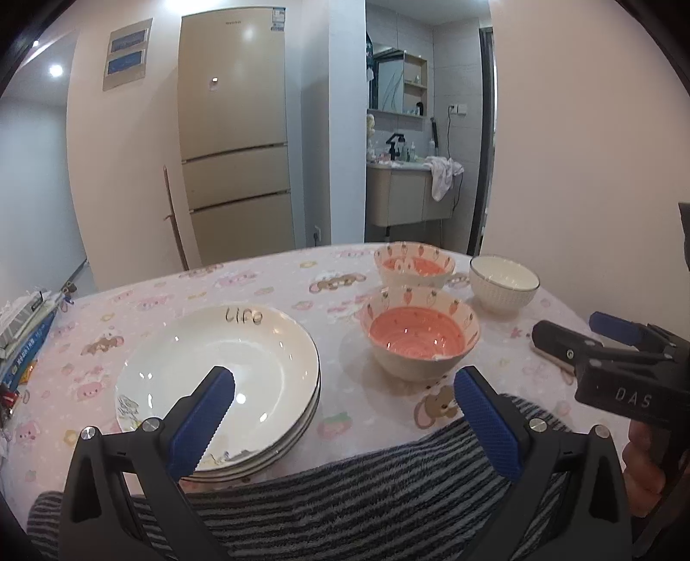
Would you say the spot at (146, 219) is behind the spot at (197, 226), depth-wise, from the camera's view?
Options: No | Yes
Yes
farther from camera: the spot at (241, 263) than the spot at (289, 216)?
Options: Yes | No
No
From the spot at (246, 195), how far is the spot at (427, 488)?
Options: 77 inches | 34 inches | 22 inches | 51 inches
51 inches
which is nearer, the spot at (472, 306) or the spot at (246, 195)
Options: the spot at (472, 306) | the spot at (246, 195)
the spot at (472, 306)
Give the depth of the spot at (427, 488) relative to the camera.
Options: 5 inches | 11 inches
5 inches
how far is it the spot at (241, 263) to the spot at (197, 226)
Options: 32 inches | 16 inches | 65 inches
32 inches
